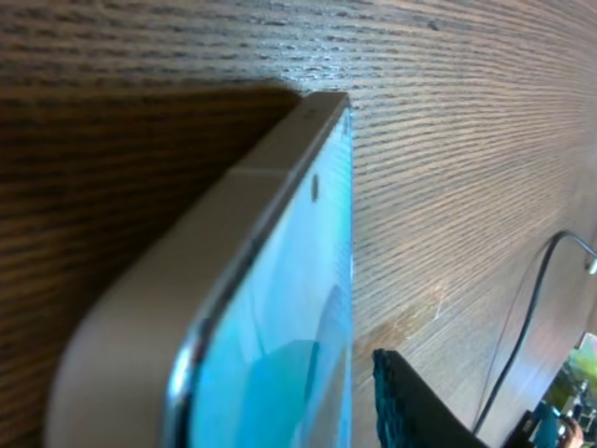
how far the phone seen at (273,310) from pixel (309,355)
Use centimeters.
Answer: approximately 2.1 centimeters
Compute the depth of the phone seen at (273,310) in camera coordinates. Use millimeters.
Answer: approximately 60 millimeters
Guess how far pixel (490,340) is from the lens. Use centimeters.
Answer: approximately 23.6 centimeters
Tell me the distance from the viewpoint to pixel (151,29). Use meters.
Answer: approximately 0.056 meters
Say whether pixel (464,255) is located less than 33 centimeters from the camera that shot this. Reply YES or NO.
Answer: YES
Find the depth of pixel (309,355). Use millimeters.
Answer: approximately 76 millimeters
